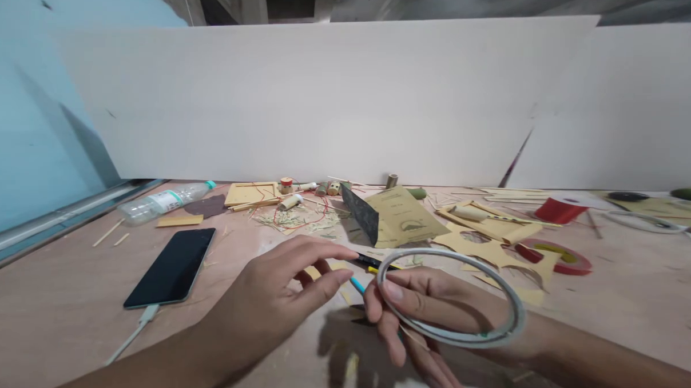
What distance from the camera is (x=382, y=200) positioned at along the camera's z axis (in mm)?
481

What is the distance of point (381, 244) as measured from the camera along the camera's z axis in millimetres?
367

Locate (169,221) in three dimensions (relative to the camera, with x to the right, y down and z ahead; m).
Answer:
(-0.388, 0.083, 0.333)

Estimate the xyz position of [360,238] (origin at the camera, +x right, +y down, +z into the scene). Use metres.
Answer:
(0.026, 0.113, 0.373)

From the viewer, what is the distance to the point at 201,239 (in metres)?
0.289

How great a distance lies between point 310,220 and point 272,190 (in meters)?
0.172

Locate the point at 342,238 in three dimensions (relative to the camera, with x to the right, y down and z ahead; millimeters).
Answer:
(-9, 113, 363)

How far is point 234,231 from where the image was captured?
0.336 meters

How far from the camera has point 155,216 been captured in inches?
13.22

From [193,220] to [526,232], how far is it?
2.260ft

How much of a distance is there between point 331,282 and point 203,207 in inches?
16.54

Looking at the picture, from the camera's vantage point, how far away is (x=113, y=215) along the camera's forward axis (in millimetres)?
328

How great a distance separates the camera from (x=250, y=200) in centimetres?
43.0

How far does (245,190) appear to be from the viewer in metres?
0.467

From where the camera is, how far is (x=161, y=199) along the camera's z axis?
0.337 meters

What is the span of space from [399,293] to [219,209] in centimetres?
41.9

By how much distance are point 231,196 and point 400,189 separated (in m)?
0.442

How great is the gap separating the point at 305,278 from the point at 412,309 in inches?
3.89
